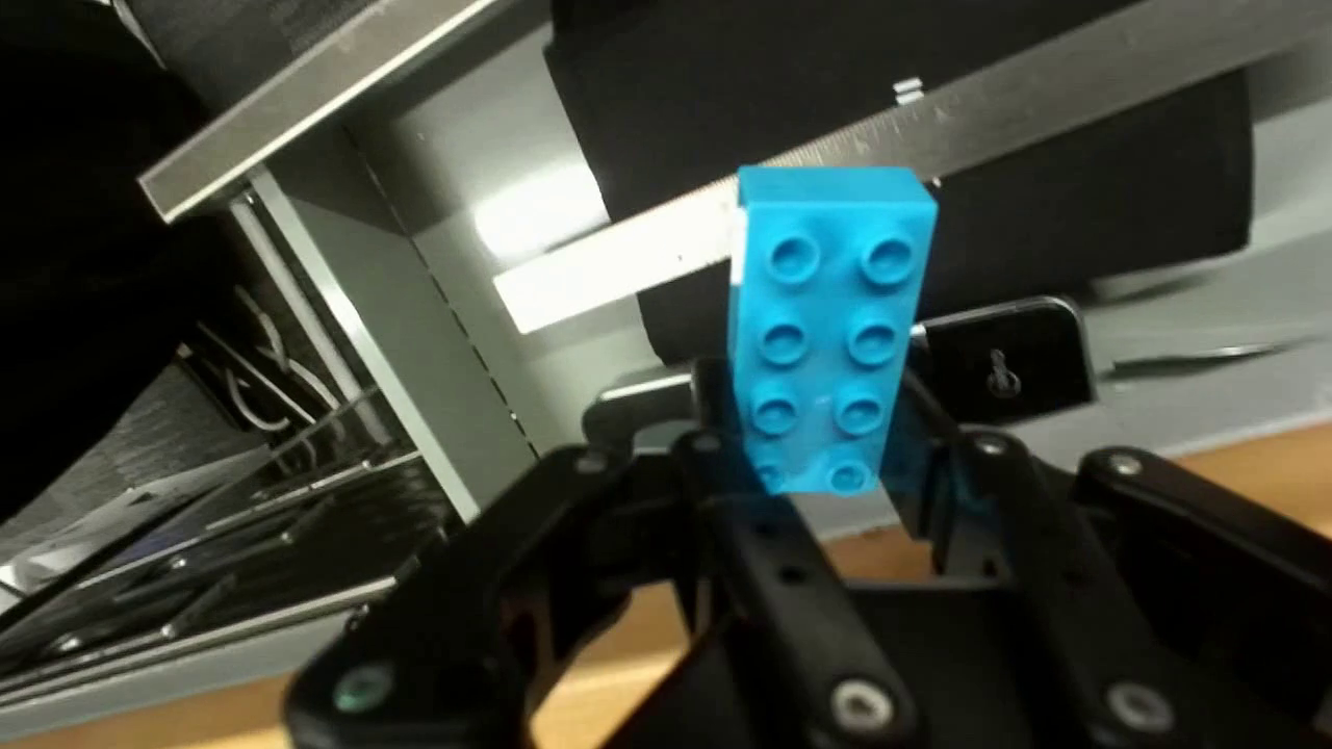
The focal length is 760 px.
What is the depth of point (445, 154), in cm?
34.1
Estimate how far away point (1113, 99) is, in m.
0.28
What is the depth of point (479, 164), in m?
0.34
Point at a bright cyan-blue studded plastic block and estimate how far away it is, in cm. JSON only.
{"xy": [828, 313], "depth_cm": 14.4}
